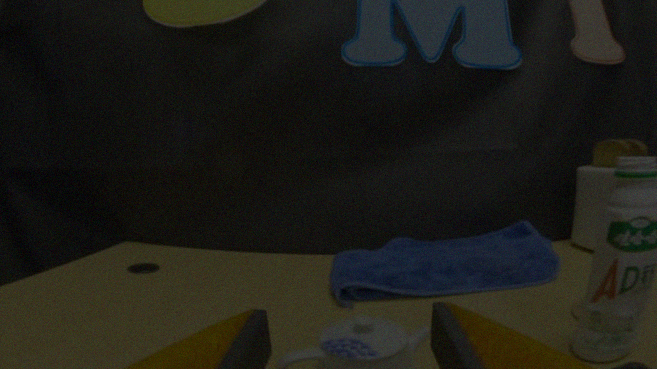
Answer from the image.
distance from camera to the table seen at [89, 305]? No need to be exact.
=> Close to 39 cm.
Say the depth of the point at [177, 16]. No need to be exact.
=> The camera is 60 cm from the point at [177, 16].
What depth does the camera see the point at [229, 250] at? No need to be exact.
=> 68 cm.
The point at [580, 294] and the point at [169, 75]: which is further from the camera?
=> The point at [169, 75], it's more distant.
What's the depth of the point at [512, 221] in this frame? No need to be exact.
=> 64 cm or so.
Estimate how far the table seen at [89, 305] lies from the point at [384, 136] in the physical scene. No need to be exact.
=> The distance is about 55 cm.
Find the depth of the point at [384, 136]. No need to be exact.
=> Roughly 63 cm from the viewpoint.
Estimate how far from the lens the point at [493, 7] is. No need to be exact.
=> The depth is 58 cm.
